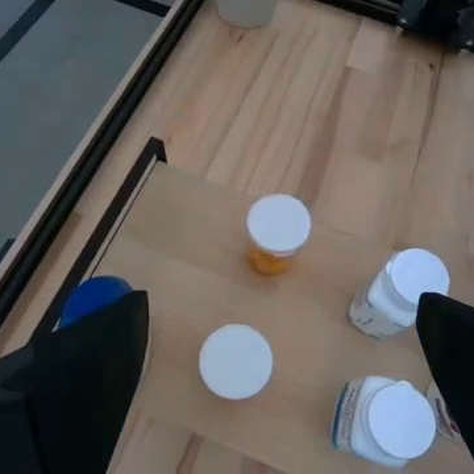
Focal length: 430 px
Is the pixel column number of the wide white bottle at (412,275) higher than that of the image's centre column? Return JSON.
Answer: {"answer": "yes"}
From the camera's angle, does the white cap at (237,356) head right if it's pushed away from the wide white bottle at (412,275)? Return JSON.
Answer: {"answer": "no"}
